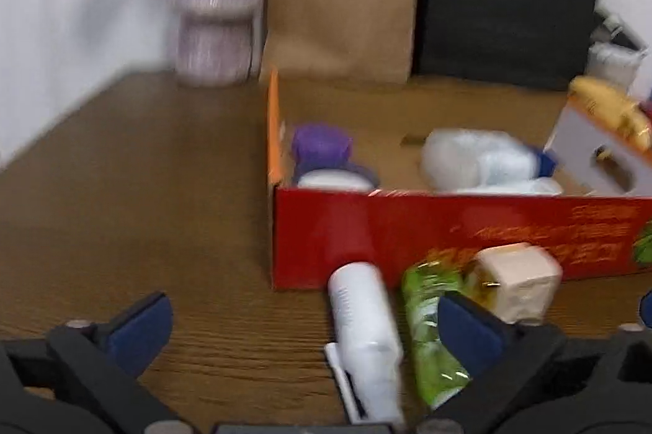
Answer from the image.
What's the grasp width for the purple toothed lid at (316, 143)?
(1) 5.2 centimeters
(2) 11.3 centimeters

(1)

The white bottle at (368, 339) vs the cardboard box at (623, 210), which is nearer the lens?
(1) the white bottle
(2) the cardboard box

(1)

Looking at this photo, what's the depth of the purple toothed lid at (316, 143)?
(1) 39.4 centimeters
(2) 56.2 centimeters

(1)

